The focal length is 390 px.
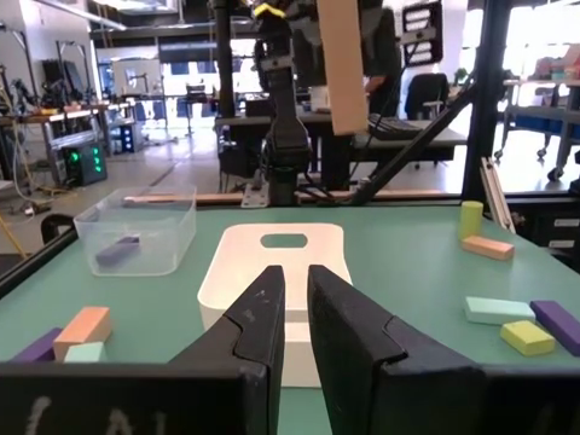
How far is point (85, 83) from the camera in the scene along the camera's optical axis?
14.621ft

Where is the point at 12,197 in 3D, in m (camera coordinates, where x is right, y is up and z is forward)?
(-2.709, 0.195, 3.588)

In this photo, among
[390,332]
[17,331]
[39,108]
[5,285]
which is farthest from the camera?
[39,108]

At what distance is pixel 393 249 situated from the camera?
59.2 centimetres

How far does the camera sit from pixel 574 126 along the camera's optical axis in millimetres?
3792

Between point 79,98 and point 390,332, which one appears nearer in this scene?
point 390,332

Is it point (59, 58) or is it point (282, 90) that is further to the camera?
point (59, 58)

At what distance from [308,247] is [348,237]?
0.553 feet

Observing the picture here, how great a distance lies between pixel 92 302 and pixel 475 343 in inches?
16.75

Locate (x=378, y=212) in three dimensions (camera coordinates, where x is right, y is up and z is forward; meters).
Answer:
(0.165, 0.010, 0.751)

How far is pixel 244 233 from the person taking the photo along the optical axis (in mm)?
479

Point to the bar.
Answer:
(340, 65)

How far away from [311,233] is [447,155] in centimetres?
86.9

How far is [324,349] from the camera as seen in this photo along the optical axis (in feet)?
0.283

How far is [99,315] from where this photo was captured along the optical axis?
38.4cm

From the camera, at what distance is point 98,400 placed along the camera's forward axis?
3.4 centimetres

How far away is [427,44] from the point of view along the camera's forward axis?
15.22 inches

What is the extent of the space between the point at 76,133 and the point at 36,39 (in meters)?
1.160
